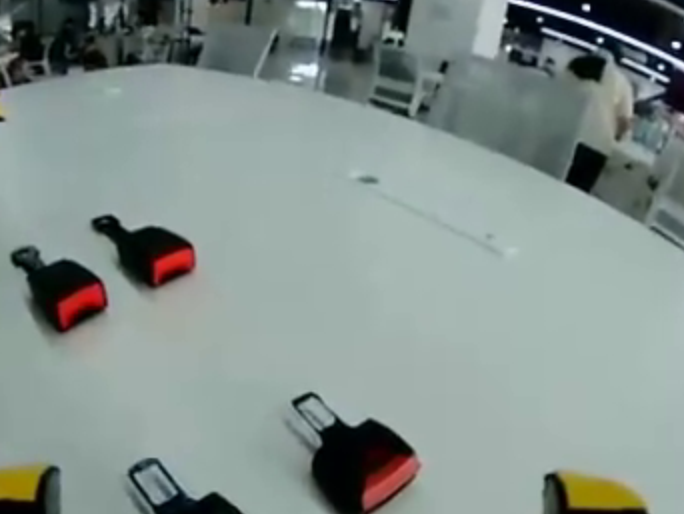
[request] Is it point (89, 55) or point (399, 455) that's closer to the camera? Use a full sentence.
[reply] Comparing point (89, 55) with point (399, 455), the nearer to the camera is point (399, 455).
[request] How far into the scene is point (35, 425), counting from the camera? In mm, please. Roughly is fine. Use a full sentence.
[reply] The camera is separated from point (35, 425) by 198 millimeters.
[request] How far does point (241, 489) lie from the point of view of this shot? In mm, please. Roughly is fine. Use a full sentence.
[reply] The depth at point (241, 489) is 205 millimeters.
